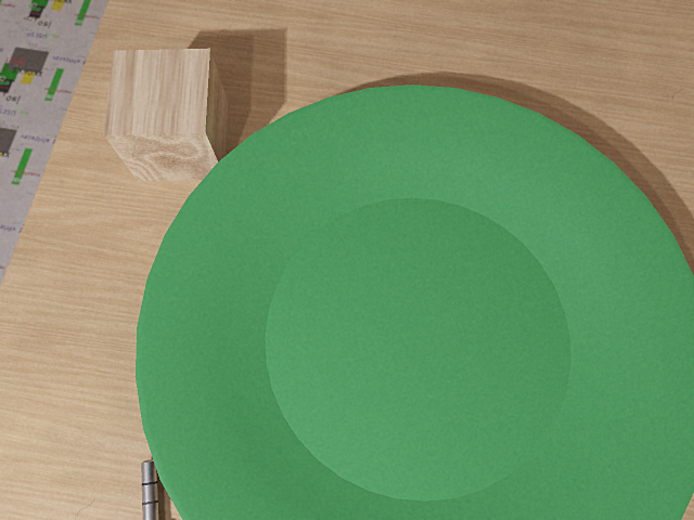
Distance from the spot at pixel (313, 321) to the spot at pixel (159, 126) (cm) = 11.1
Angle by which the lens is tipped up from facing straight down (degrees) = 19
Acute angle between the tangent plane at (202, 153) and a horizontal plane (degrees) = 90
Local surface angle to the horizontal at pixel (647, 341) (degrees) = 26
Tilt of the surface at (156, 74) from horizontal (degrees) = 0
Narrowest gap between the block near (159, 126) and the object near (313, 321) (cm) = 0.4
